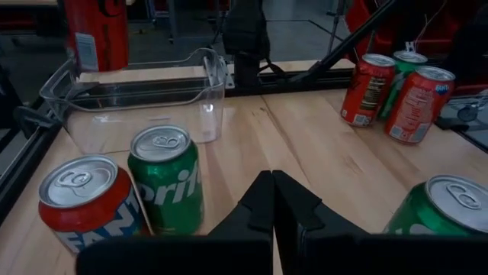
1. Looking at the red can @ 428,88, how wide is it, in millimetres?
Just about 65mm.
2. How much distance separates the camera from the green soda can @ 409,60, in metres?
That's 0.421m.
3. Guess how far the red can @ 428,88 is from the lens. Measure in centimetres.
The camera is 37.1cm from the red can @ 428,88.
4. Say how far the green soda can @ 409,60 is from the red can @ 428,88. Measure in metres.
My estimate is 0.077m.
